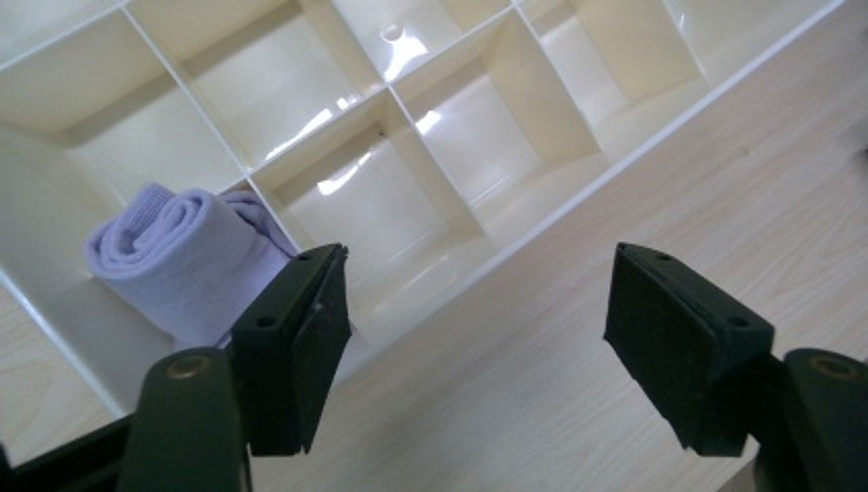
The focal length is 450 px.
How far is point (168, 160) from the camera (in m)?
0.18
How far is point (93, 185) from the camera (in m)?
0.17
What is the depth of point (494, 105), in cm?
21.2
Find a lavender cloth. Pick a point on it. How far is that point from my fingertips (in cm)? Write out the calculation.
Where the fingertips would meet: at (472, 275), depth ≈ 11.4 cm
Lavender cloth: at (191, 251), depth ≈ 11.9 cm
Forward = object depth - fingertip depth = 11.9 - 11.4 = 0.5 cm
Right of the fingertips ≈ -7.5 cm
Down from the fingertips ≈ -0.6 cm
Total distance = sqrt(forward^2 + right^2 + down^2) = sqrt(0.5^2 + (-7.5)^2 + (-0.6)^2) = 7.5 cm
